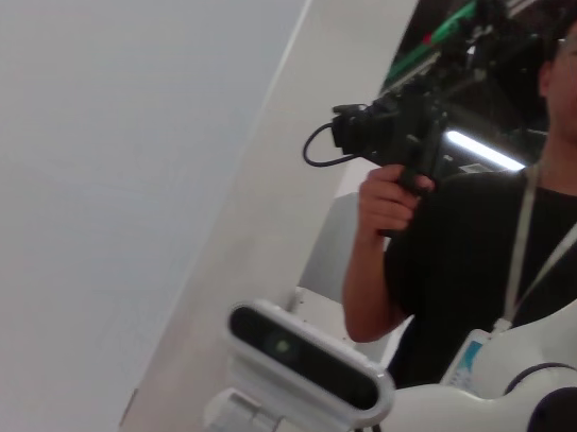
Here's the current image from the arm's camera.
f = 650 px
Question: What's the front-to-back distance from point (135,31) to point (291,155), relative to the camera? Answer in metres.
Answer: 0.76 m

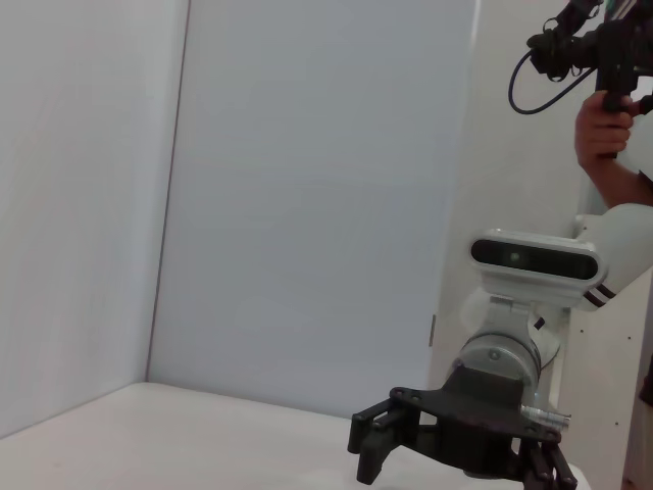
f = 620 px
Question: What's the front-to-back distance from point (188,463) to point (308,408), relative to the camera? Answer in metres.
Answer: 0.22 m

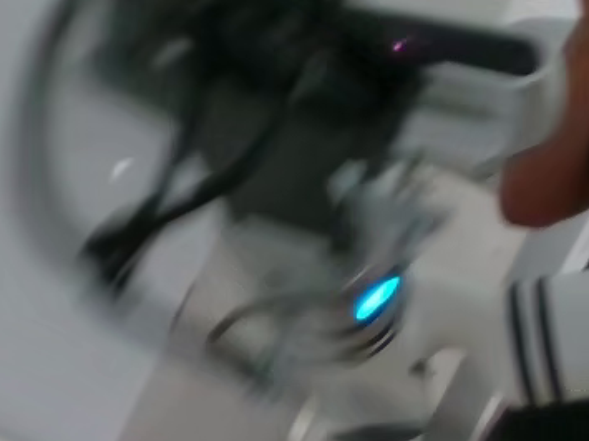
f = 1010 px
Question: What's the front-to-back distance from point (65,335) to point (216,440), relative to the camera? Answer in metres.
Answer: 0.78 m

